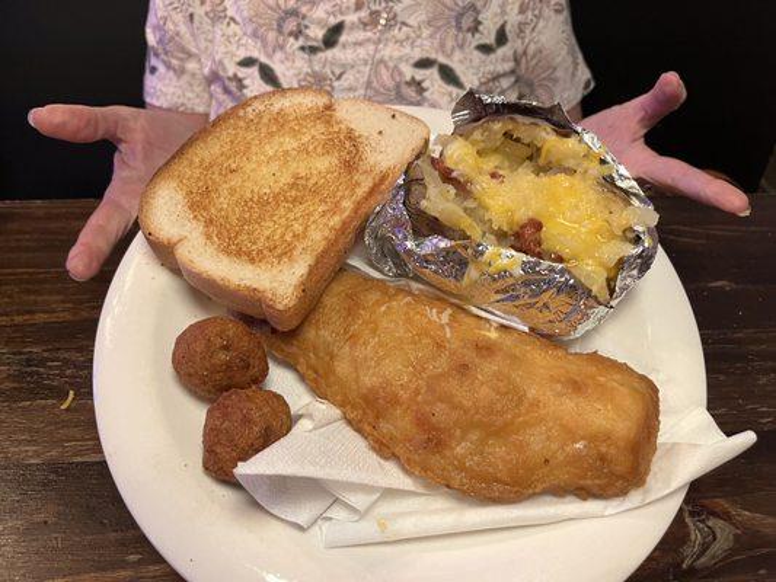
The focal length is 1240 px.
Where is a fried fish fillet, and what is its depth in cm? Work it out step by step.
Pixel: (473, 396)
Edge pixels: (272, 332), (651, 457)
Size in the image = √((651 − 272)² + (457 − 332)²) = 399 px
Actual size ≈ 16.7 cm
Depth = focal length × actual size / size in the image = 1240 × 16.7 / 399 = 51.9 cm
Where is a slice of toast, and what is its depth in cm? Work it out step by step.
Pixel: (277, 197)
Edge pixels: (169, 266), (408, 115)
Size in the image = √((408 − 169)² + (266 − 115)²) = 283 px
Actual size ≈ 13.6 cm
Depth = focal length × actual size / size in the image = 1240 × 13.6 / 283 = 59.6 cm
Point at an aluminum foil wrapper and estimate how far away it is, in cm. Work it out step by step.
Pixel: (527, 281)
Edge pixels: (367, 223), (647, 266)
Size in the image = √((647 − 367)² + (266 − 223)²) = 283 px
Actual size ≈ 12.4 cm
Depth = focal length × actual size / size in the image = 1240 × 12.4 / 283 = 54.3 cm
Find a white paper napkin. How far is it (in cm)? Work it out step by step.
Pixel: (420, 505)
Edge pixels: (240, 479), (751, 440)
Size in the image = √((751 − 240)² + (479 − 440)²) = 512 px
Actual size ≈ 21.0 cm
Depth = focal length × actual size / size in the image = 1240 × 21.0 / 512 = 50.9 cm
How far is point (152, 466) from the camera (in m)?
0.514
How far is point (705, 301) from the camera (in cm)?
62.7
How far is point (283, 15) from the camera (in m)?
0.634
